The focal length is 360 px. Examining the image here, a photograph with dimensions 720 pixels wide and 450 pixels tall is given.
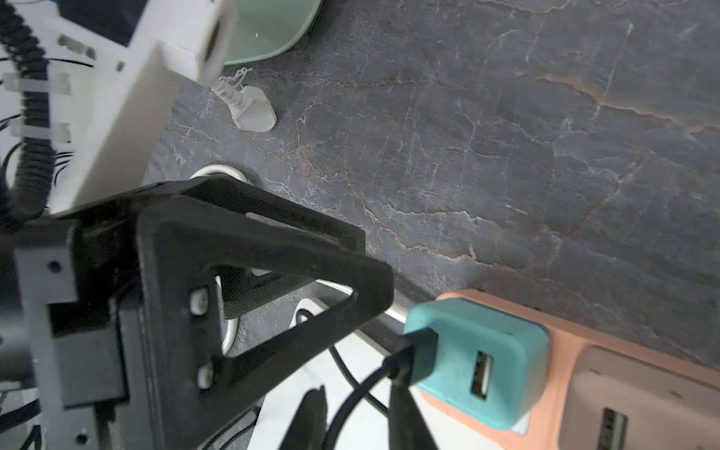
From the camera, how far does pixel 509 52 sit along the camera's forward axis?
193 mm

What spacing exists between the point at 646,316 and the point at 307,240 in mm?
141

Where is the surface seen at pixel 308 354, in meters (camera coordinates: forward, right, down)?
(0.123, -0.017, 0.039)

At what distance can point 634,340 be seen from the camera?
0.15m

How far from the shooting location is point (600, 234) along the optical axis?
16.2 centimetres

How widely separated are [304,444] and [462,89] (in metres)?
0.19

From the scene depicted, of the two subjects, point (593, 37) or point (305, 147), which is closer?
point (593, 37)

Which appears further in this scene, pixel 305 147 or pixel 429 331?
pixel 305 147

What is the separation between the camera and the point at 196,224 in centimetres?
9.9

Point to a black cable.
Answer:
(343, 413)

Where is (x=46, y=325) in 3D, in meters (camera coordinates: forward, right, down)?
(0.094, -0.080, 0.024)

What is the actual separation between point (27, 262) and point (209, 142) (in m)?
0.28

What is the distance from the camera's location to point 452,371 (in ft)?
0.38

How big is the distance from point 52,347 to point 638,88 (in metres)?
0.23

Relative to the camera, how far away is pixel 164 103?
5.22 inches

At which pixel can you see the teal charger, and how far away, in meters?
(477, 362), 0.114 meters

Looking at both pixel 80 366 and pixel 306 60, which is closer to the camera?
pixel 80 366

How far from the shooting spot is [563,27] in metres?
0.18

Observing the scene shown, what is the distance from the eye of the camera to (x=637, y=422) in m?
0.09
